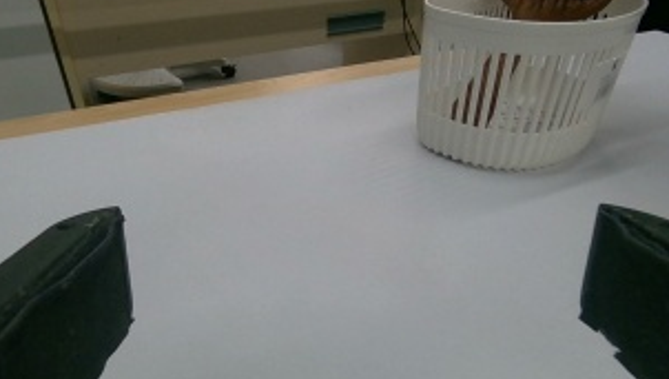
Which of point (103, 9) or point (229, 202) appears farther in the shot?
point (103, 9)

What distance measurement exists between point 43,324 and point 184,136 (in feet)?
1.08

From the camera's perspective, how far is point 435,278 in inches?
9.68

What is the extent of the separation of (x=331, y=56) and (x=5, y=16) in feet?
3.16

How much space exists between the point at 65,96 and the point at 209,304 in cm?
128.9

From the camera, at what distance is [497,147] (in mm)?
320

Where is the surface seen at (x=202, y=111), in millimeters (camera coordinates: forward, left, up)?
(414, 116, 68)

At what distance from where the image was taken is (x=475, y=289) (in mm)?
240

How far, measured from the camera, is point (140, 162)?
339 millimetres

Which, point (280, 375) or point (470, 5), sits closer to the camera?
point (280, 375)

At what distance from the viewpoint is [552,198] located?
0.31m

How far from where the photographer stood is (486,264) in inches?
10.05

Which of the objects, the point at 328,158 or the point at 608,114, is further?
the point at 608,114

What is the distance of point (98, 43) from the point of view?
4.202ft

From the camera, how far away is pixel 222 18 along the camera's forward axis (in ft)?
4.60

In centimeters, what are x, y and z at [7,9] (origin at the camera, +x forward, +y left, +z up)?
(112.3, 79.9, 43.9)

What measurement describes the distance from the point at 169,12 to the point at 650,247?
143.9cm

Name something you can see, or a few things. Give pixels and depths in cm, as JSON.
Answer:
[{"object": "basket", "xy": [526, 85], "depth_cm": 29.5}]
